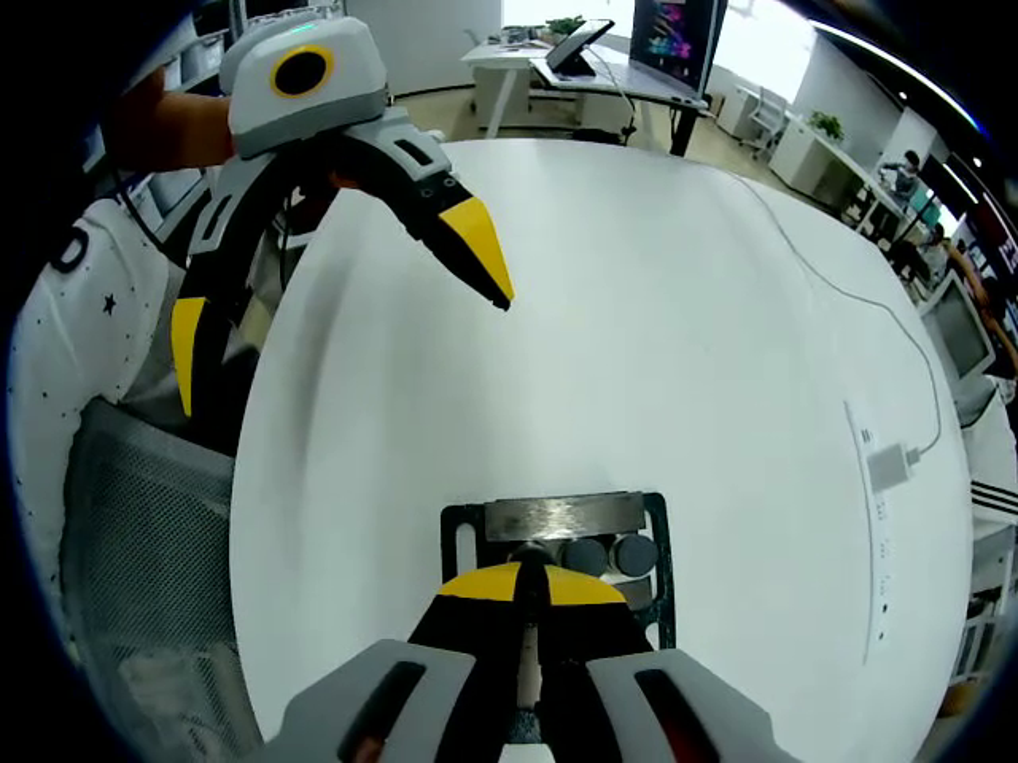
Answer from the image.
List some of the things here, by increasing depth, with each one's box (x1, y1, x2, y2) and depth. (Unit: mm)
- dark gray cylinder: [609, 534, 659, 577]; 128 mm
- dark gray cylinder: [560, 537, 608, 577]; 129 mm
- silver metal block: [614, 577, 654, 610]; 137 mm
- silver metal block: [485, 493, 646, 542]; 154 mm
- white office desk: [231, 140, 970, 763]; 252 mm

